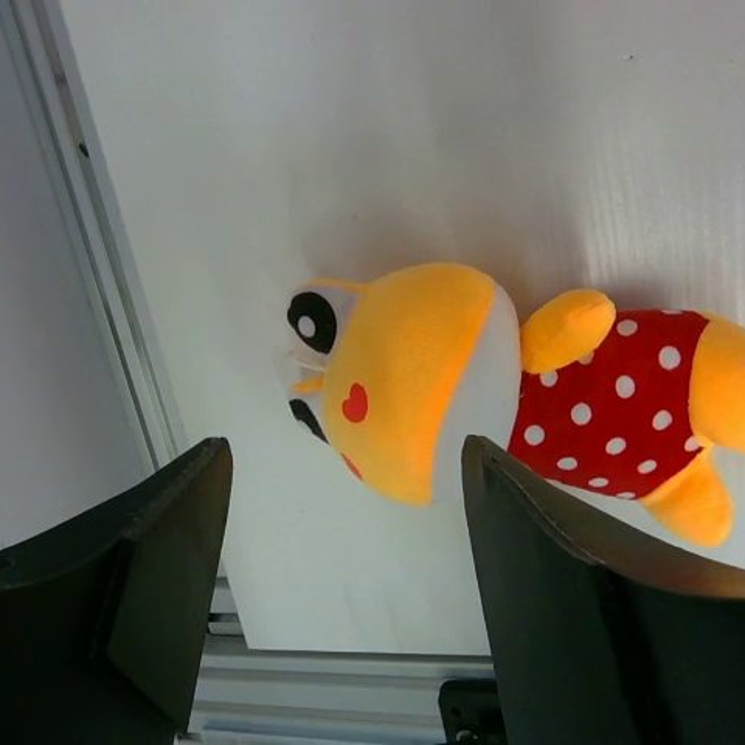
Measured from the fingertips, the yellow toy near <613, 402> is 5.2 inches away.
